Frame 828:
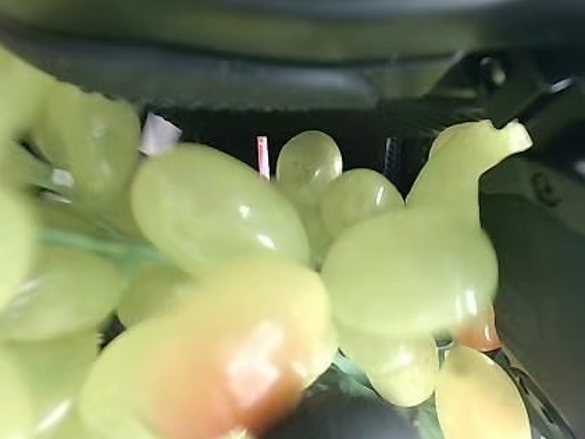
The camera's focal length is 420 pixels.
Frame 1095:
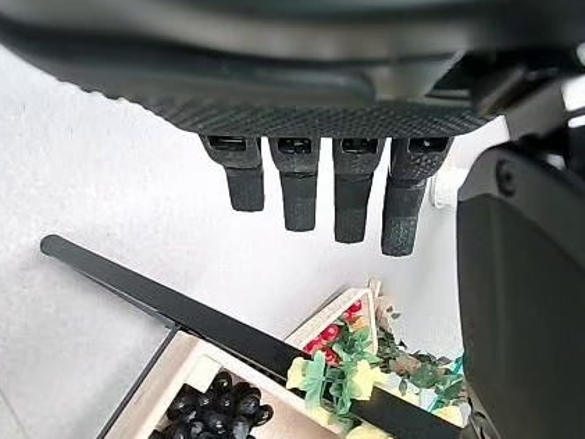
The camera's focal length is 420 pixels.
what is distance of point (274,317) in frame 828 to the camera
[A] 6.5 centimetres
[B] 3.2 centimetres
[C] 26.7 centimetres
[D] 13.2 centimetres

A

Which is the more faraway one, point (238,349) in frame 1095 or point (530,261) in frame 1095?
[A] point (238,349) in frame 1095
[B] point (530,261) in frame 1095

A

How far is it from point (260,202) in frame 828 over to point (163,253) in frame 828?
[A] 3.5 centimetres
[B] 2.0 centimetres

B

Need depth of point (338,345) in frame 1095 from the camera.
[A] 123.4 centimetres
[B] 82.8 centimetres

A

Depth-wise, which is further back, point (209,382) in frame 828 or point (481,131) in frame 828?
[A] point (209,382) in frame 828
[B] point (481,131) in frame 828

B

